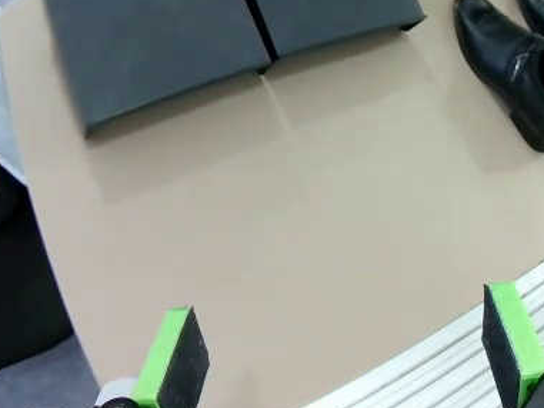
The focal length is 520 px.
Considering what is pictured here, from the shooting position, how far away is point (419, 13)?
2.005 ft

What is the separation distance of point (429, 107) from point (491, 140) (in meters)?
0.10

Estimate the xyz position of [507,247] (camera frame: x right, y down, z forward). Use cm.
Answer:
(28.9, 5.8, 59.4)

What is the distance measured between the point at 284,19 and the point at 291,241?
25.0 centimetres

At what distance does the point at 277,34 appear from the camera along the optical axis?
1.839ft

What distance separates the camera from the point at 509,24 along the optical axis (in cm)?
65.1

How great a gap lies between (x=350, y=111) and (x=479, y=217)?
206 mm

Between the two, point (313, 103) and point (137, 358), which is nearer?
point (137, 358)

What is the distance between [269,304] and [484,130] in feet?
1.20

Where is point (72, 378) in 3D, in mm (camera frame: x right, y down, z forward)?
(-544, 470, 1276)

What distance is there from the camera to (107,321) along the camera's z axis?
0.50 meters

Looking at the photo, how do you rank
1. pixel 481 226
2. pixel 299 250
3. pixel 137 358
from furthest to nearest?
pixel 481 226 → pixel 299 250 → pixel 137 358

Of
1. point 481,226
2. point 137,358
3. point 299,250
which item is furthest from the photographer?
point 481,226

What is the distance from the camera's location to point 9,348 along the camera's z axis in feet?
3.06

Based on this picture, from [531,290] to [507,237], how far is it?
0.626 ft

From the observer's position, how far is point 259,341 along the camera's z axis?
52.1 cm

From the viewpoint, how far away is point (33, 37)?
58.7cm

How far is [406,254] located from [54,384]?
1.10 metres

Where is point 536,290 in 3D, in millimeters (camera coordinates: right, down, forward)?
(405, 141, 727)

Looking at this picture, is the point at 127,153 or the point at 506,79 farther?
the point at 506,79

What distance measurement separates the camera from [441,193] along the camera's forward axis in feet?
1.98

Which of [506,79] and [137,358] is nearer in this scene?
[137,358]

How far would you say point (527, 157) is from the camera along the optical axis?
643mm
